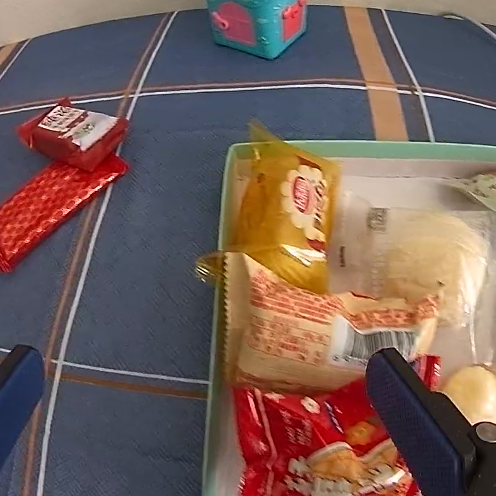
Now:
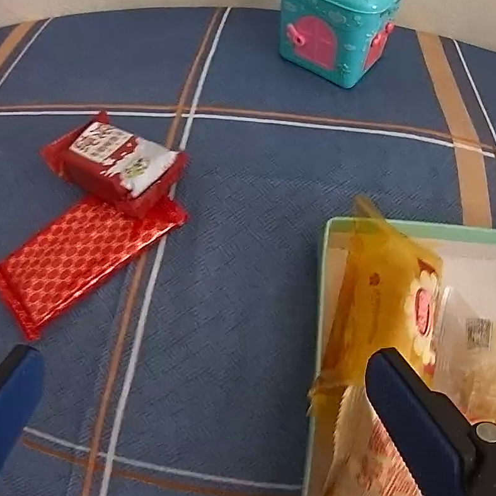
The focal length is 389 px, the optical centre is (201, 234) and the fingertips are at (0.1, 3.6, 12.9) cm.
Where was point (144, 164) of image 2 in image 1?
[90, 127]
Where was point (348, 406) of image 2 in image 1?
[231, 271]
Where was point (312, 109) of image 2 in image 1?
[235, 77]
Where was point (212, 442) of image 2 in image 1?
[144, 344]
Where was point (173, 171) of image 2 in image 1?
[116, 132]
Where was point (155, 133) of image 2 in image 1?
[107, 112]
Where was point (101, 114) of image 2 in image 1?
[64, 101]
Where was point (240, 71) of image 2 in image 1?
[178, 58]
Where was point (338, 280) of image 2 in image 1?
[241, 196]
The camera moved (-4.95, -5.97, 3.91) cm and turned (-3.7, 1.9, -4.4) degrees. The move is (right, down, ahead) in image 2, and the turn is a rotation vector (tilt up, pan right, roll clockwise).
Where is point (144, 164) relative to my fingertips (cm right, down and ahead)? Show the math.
Match in image 1: (90, 127)
Lens distortion: too large to triangulate
Depth by eye ≈ 21.5 cm
Right of the camera = (x - centre x) * depth / focal length = (144 - 201) * 21.5 / 389 = -3.2 cm
Down from the camera = (y - centre y) * depth / focal length = (164 - 234) * 21.5 / 389 = -3.9 cm
Offset = (right, down, depth) - fingertips = (-3.2, -3.9, 21.5) - (0.1, 3.6, 12.9) = (-3.3, -7.5, 8.6) cm
Is that point where the fingertips would close? no
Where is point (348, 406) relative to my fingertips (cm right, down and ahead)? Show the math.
Match in image 1: (231, 271)
Lens distortion: too large to triangulate
Depth by eye ≈ 13.0 cm
Right of the camera ≈ 5.6 cm
Down from the camera ≈ 6.5 cm
Offset = (right, down, depth) - fingertips = (5.6, 6.5, 13.0) - (0.1, 3.6, 12.9) = (5.5, 2.9, 0.1) cm
Is that point where the fingertips would close? no
